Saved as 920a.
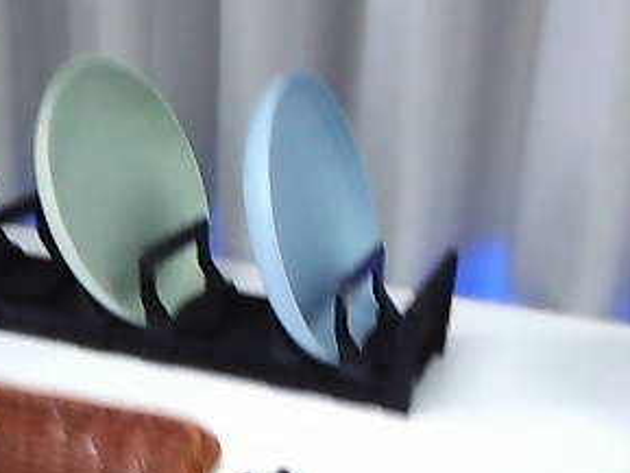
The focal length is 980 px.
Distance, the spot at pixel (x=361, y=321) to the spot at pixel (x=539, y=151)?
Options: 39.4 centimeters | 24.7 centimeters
24.7 centimeters

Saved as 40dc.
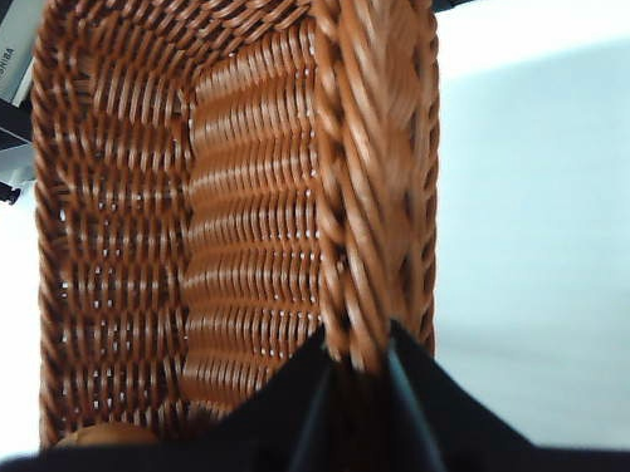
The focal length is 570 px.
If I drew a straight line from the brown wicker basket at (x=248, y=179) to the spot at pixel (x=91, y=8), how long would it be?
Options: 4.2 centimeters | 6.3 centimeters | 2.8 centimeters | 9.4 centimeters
9.4 centimeters

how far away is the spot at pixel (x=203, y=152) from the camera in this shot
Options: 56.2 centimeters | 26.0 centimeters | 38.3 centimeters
26.0 centimeters

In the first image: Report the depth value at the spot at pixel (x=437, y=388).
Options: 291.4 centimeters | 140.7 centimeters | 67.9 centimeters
67.9 centimeters

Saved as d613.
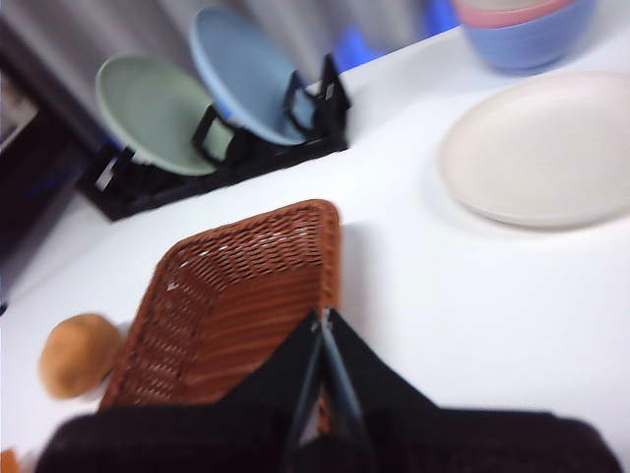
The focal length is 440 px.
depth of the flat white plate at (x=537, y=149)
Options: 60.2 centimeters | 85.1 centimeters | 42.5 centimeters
42.5 centimeters

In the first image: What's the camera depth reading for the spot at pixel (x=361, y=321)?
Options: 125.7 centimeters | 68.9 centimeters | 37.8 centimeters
68.9 centimeters

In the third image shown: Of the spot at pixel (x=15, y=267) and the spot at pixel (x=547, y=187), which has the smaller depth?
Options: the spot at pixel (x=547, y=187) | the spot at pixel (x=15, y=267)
the spot at pixel (x=547, y=187)

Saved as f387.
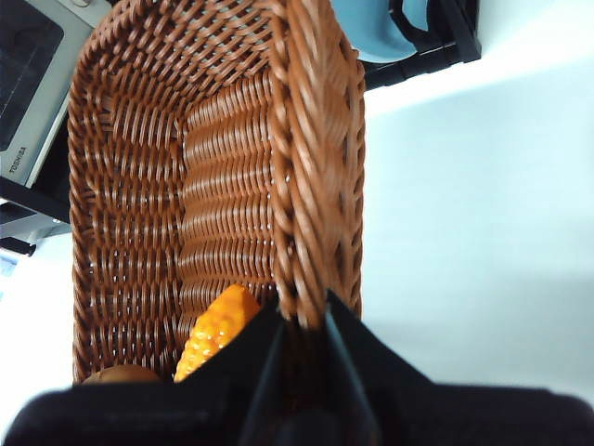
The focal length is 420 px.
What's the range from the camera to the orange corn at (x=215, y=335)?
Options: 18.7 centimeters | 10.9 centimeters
18.7 centimeters

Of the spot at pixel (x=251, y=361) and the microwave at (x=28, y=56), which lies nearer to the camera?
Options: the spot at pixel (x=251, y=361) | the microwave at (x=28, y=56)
the spot at pixel (x=251, y=361)

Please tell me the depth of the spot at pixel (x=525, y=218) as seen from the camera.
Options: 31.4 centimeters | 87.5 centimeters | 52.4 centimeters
31.4 centimeters

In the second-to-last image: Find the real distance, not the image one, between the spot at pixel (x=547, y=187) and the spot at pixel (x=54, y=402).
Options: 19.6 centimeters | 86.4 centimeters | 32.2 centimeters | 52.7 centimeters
52.7 centimeters

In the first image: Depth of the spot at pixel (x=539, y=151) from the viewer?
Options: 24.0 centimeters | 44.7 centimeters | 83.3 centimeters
83.3 centimeters

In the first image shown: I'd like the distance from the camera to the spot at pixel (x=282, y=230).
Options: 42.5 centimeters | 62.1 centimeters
62.1 centimeters

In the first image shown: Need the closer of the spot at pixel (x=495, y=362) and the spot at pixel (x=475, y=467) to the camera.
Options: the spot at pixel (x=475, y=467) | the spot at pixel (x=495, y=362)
the spot at pixel (x=475, y=467)

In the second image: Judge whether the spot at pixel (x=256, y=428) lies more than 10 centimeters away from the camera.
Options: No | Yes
No

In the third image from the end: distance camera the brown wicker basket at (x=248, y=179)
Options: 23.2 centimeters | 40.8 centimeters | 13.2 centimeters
23.2 centimeters

